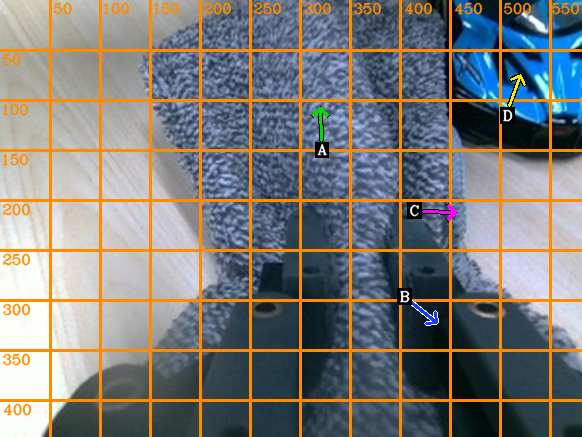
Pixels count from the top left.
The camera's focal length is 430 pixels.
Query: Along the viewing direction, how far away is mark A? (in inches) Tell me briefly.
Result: About 4 inches from the camera.
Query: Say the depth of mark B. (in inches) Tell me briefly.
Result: 3 inches, roughly.
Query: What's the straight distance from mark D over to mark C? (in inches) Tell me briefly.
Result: ~2 inches
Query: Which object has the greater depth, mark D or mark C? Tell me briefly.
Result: It's mark D.
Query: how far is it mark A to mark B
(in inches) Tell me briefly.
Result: About 2 inches.
